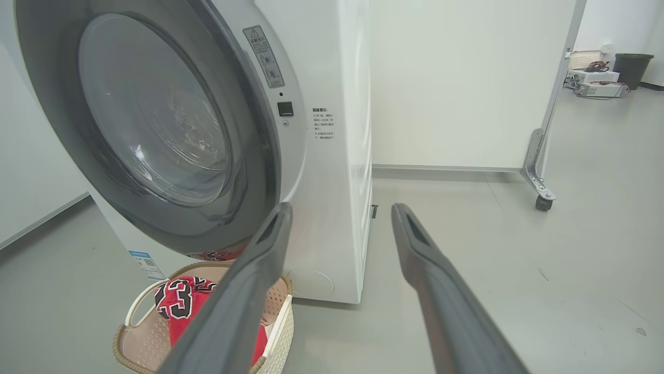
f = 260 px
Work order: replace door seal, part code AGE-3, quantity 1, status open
Question: Estimate depth: the warning sticker at 264,55. I need it in centimetres. Use a full sentence.
Answer: The photo places the warning sticker at 264,55 at a depth of 32 centimetres.

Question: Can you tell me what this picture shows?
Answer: A white front-loading washing machine stands on a grey floor with a laundry basket holding red clothing in front of it, seen between two gripper fingers.

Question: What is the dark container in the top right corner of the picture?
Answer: It looks like a dark bin or bucket standing on the floor.

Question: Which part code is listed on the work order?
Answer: AGE-3

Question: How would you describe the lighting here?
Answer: Bright and even, slightly hazy

Question: Estimate how far from the lens the washing machine door at 155,130 is. I need it in centimetres. Use a full sentence.
Answer: The camera sees the washing machine door at 155,130 at a depth of 47 centimetres.

Question: Between the warning sticker at 264,55 and the washing machine door at 155,130, how far is it? I need it in centimetres. Use a full sentence.
Answer: Measured point to point, the washing machine door at 155,130 and the warning sticker at 264,55 are 29 centimetres apart.

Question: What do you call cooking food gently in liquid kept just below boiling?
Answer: Simmering

